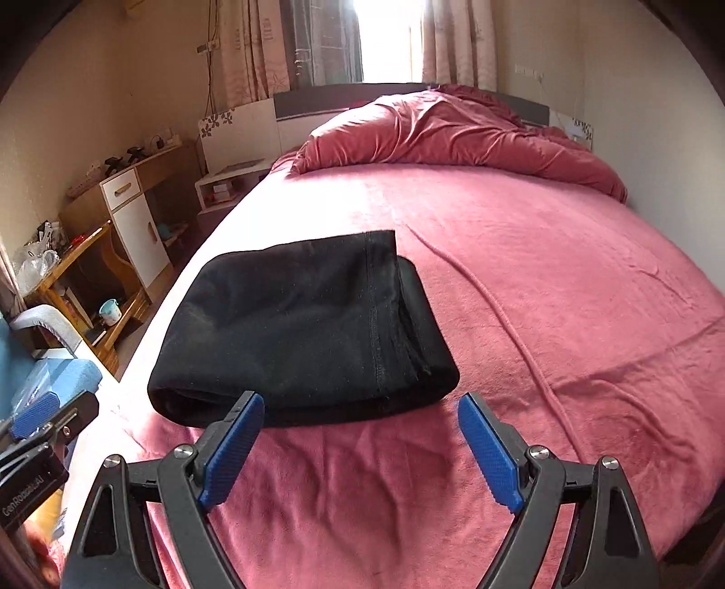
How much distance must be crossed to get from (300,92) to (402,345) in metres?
1.77

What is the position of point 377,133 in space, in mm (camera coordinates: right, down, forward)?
(67, -677, 880)

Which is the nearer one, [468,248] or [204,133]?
[468,248]

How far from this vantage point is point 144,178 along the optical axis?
1.11 meters

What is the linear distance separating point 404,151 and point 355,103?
0.75m

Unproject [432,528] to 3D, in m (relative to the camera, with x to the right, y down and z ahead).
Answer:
(0.058, 0.166, 0.169)

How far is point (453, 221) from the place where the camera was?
532 millimetres

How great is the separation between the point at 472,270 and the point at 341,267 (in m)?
0.21

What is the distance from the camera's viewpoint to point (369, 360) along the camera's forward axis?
21.4 centimetres

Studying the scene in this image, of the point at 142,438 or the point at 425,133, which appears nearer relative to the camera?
the point at 142,438

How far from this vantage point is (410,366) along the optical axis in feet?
0.69

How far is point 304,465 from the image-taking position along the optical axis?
216 mm

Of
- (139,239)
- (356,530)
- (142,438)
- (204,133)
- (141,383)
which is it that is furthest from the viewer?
(204,133)

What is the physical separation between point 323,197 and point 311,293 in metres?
0.50

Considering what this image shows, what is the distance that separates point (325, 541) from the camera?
0.548 ft

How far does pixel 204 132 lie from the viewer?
4.443ft

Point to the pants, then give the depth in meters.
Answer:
[299,331], 0.250 meters

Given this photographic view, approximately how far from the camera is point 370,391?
7.83 inches
